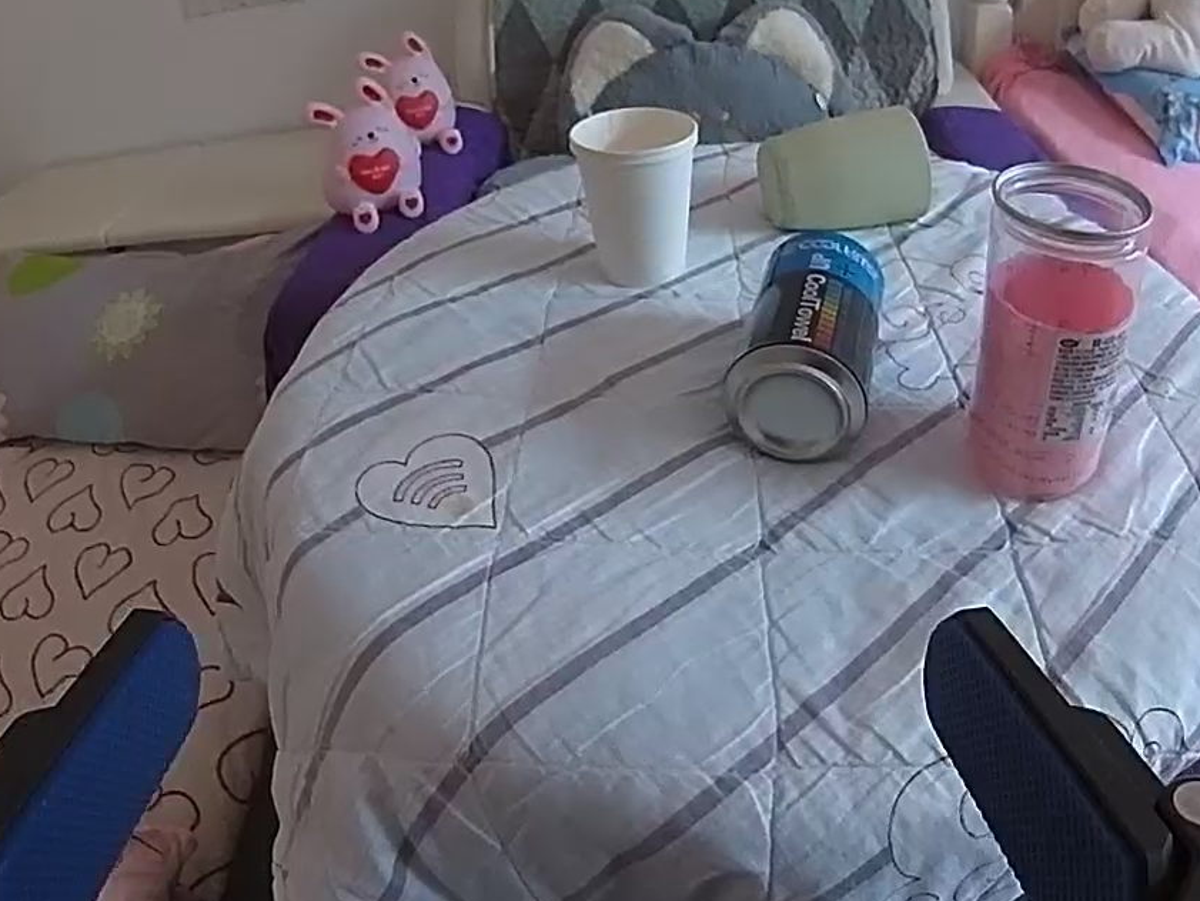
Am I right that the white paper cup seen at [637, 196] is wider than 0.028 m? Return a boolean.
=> true
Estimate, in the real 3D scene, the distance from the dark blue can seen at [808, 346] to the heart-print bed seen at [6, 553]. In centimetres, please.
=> 106.4 cm
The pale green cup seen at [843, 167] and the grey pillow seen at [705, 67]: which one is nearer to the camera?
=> the pale green cup
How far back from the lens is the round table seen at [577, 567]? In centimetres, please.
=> 34.6 cm
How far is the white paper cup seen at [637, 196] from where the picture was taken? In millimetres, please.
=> 488 mm
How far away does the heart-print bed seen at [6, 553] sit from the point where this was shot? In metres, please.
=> 0.977 m
